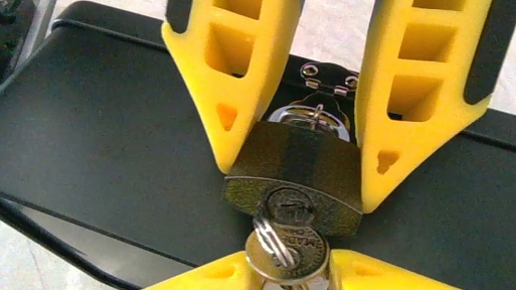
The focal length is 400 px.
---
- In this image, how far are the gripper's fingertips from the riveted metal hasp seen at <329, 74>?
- The riveted metal hasp seen at <329, 74> is located 8.5 centimetres from the end effector's fingertips.
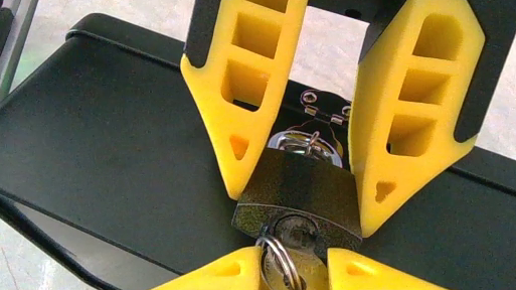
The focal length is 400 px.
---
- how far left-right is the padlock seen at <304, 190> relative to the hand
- The left/right displacement of the padlock seen at <304, 190> relative to the tool tip is 0.2 centimetres to the right.
